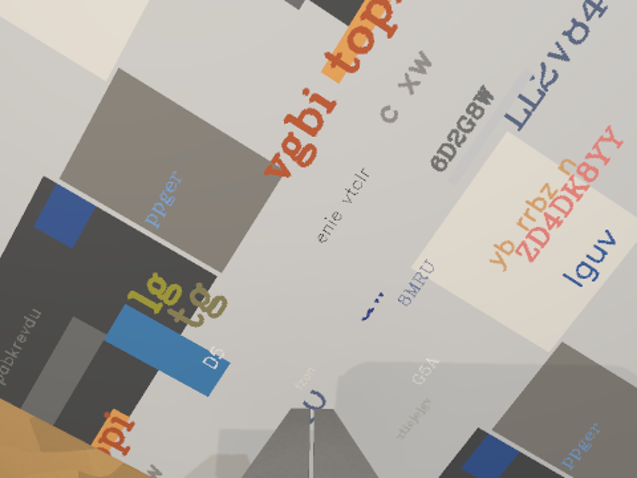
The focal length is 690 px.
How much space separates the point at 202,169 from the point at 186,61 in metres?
0.024

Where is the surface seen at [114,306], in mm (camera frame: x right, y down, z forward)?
(-50, 17, 169)

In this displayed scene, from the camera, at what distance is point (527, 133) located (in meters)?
0.158

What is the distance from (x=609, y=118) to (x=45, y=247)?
0.136m

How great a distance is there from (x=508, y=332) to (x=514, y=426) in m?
0.027

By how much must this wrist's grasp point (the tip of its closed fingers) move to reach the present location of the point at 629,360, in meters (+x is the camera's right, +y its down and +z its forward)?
(0.080, -0.009, 0.021)

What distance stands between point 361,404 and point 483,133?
0.075 meters

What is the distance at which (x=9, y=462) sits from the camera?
0.596 ft

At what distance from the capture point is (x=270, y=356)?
0.173 meters

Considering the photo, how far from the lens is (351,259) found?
6.54 inches

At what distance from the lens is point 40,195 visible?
0.161 meters

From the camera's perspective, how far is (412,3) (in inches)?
5.89

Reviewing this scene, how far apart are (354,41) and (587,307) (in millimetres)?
86

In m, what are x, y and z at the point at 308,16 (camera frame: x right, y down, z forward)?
(-0.002, -0.049, 0.150)

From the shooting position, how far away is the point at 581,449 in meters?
0.182

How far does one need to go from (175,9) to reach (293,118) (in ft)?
0.114

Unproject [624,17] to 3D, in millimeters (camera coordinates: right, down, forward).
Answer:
(67, -49, 151)

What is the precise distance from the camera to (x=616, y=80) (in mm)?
155

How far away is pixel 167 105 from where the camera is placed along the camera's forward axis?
0.155 metres

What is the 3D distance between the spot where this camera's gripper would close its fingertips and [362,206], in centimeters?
5.0
